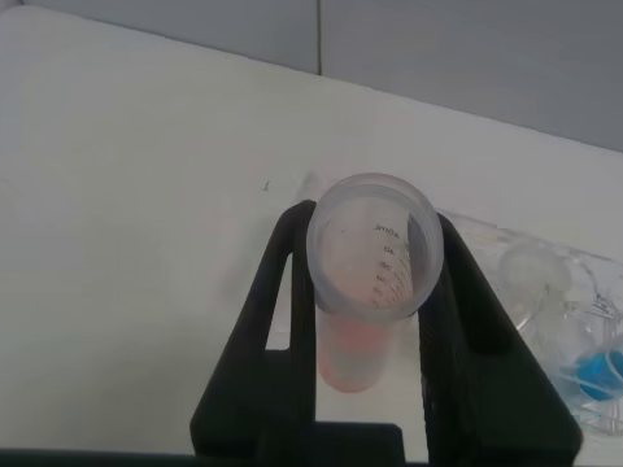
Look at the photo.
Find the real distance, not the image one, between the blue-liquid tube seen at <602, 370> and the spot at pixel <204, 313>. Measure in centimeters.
25.7cm
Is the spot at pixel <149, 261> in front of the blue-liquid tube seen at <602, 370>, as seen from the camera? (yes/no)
no
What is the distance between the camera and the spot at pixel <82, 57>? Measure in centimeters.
47.5cm
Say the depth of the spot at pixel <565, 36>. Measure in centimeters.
32.3cm
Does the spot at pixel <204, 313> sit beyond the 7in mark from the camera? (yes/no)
yes
